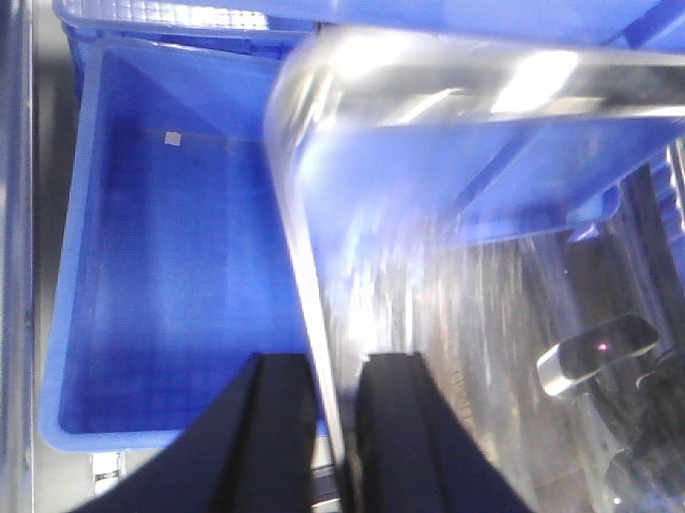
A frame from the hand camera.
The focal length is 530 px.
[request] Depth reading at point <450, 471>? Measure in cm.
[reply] Depth: 8cm.
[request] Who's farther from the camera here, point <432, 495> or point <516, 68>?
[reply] Point <516, 68> is deeper.
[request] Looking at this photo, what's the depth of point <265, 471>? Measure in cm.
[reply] 8cm.
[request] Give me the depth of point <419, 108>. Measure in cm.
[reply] 21cm or so.
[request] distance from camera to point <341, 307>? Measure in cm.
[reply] 23cm, roughly.
